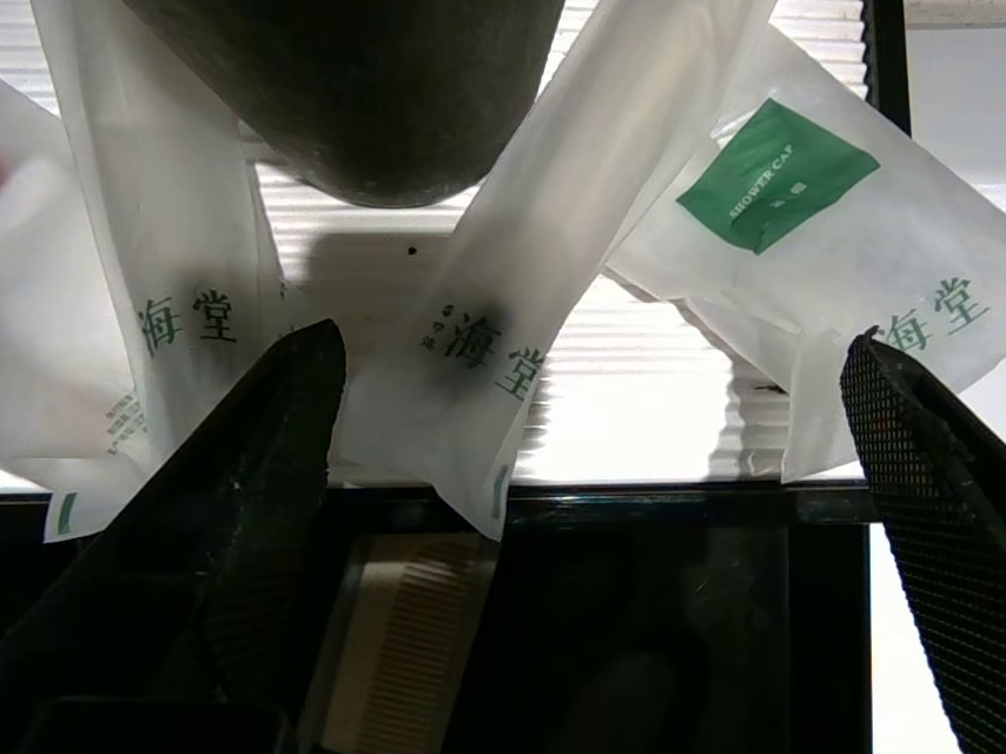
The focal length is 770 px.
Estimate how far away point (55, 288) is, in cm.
14.7
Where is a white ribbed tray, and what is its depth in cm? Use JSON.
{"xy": [654, 412], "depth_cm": 16.2}
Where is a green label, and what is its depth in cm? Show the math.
Pixel: (785, 167)
Edge pixels: (726, 240), (825, 129)
Size in pixels = √((825 - 726)² + (240 - 129)²) = 149 px
Physical size ≈ 2.9 cm
Depth = focal length · physical size / size in pixels = 770 · 2.9 / 149 = 15.0 cm
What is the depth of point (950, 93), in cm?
28.0
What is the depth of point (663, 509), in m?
0.161
